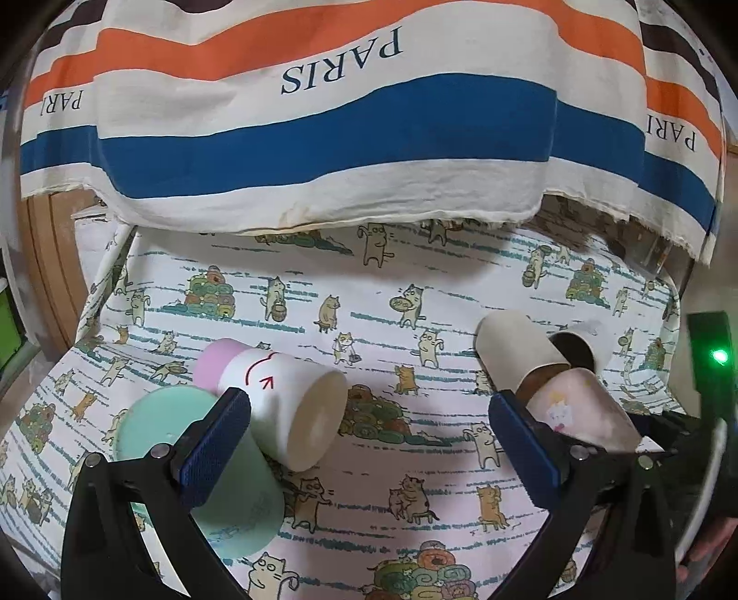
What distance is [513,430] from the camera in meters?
0.09

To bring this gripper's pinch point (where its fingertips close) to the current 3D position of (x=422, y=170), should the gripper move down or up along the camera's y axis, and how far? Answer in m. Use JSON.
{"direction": "up", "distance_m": 0.127}

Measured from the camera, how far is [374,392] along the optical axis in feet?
0.88

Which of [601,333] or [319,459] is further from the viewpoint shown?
[601,333]

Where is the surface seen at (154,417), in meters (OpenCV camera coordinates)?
(-0.112, 0.057, 0.109)

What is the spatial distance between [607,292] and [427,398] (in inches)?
12.60

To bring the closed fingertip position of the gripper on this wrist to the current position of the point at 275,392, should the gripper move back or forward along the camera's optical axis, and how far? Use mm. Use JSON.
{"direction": "forward", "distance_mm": 29}

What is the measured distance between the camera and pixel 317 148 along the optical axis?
0.648 feet

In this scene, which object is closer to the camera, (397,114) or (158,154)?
(397,114)

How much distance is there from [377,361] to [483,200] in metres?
0.20

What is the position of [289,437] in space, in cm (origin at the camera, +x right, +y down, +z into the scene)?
(-4.5, 7.5, 14.7)

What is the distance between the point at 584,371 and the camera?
7.16 inches

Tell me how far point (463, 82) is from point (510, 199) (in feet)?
0.30

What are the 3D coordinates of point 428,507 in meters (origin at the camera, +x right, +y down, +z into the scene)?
(0.044, 0.147, 0.167)

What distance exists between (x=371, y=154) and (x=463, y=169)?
0.06 metres

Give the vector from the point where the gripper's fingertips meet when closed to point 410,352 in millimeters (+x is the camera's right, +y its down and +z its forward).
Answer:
(50, 17, 194)

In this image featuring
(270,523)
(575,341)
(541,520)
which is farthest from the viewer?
(575,341)

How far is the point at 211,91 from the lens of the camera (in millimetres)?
189

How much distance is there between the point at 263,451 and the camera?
0.523 ft

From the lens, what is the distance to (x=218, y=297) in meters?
0.32

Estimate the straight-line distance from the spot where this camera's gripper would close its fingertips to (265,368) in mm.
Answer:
79

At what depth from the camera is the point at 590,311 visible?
32.2 cm

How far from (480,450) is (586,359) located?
17.4 centimetres

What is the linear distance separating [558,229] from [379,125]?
13.18 inches

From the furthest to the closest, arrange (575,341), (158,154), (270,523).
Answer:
(575,341) > (158,154) > (270,523)

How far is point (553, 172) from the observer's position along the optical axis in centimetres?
22.3

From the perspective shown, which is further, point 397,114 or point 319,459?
point 319,459
